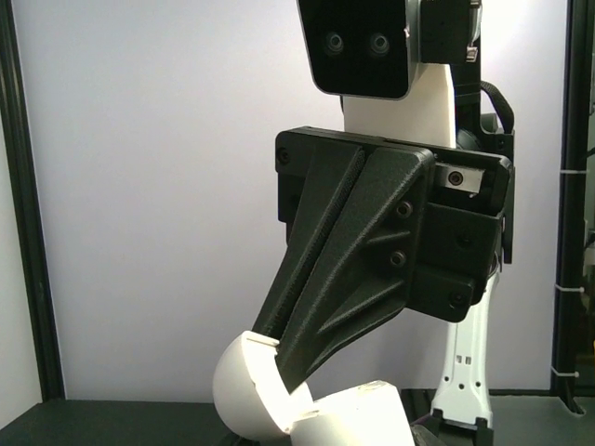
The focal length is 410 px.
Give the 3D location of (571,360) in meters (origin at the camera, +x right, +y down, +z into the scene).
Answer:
(0.492, 0.248, 0.683)

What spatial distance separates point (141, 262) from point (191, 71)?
0.377 metres

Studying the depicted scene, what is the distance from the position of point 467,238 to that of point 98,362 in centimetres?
90.2

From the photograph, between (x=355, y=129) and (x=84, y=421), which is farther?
(x=84, y=421)

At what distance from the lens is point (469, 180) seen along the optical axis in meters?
0.151

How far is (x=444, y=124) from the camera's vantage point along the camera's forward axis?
15.7cm

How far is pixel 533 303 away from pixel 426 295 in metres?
0.677

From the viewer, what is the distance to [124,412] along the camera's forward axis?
77.3cm

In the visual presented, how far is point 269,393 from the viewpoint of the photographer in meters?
0.106

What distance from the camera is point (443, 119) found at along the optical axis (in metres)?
0.156

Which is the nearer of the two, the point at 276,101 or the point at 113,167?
the point at 276,101

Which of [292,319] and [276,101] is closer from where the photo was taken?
[292,319]

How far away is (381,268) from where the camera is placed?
152mm

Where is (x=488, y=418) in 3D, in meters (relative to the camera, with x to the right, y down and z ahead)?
(0.203, 0.208, 0.411)

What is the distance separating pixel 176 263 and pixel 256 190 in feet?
0.705

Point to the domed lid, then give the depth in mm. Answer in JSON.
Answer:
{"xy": [244, 390], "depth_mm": 106}

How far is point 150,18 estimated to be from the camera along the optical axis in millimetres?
749

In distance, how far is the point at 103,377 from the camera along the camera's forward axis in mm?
865
